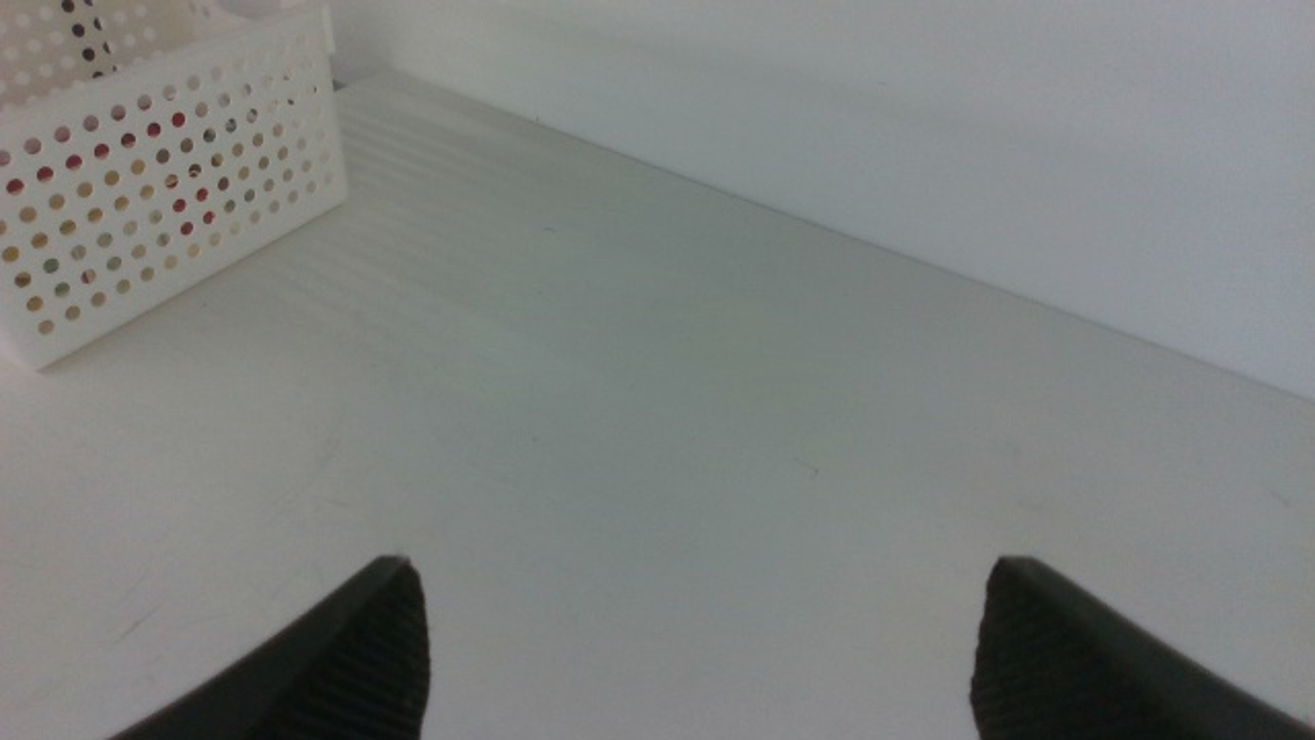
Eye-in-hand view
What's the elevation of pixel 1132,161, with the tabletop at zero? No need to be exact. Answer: Approximately 11 cm
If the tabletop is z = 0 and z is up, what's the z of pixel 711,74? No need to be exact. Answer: Approximately 10 cm
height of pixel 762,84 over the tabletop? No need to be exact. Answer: Approximately 10 cm
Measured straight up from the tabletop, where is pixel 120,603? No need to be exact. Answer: Approximately 0 cm
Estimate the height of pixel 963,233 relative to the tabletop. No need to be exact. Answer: Approximately 4 cm
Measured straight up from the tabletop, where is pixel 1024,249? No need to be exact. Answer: Approximately 4 cm
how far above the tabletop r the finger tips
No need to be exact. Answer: Approximately 25 cm
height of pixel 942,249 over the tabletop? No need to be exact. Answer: Approximately 2 cm
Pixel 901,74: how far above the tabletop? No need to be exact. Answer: Approximately 13 cm
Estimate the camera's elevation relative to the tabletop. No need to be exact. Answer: Approximately 35 cm
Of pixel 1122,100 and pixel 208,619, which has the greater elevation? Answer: Pixel 1122,100
